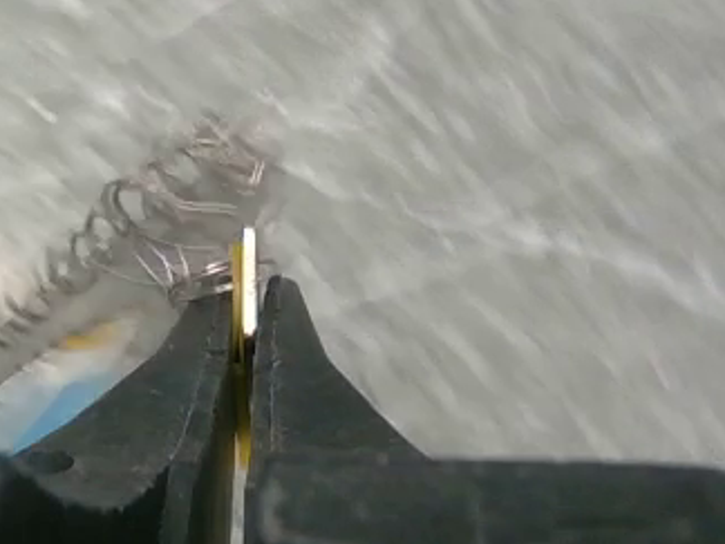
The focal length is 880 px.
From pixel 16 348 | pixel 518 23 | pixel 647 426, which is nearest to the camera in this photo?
pixel 16 348

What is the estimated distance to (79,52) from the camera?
0.472 m

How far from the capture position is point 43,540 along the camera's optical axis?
0.043 m

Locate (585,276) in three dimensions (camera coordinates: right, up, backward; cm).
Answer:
(12.7, -0.1, -52.2)

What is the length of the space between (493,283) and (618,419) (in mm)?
98

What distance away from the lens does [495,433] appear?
47.3cm

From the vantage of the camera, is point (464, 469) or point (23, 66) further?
point (23, 66)

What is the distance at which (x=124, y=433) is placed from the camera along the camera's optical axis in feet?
0.274

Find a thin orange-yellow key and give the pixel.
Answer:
[247,260]

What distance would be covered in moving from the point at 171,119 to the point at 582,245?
0.818 feet

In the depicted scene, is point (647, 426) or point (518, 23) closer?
point (647, 426)

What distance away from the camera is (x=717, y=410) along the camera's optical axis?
51.8 cm

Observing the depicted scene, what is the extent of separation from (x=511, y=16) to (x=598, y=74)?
0.068m

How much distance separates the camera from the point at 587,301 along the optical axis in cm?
51.7

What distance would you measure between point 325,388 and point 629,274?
46.3cm

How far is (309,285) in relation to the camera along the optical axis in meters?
0.469

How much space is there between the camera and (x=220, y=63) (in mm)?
497

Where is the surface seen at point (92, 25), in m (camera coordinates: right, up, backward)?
(-0.154, 0.140, -0.480)
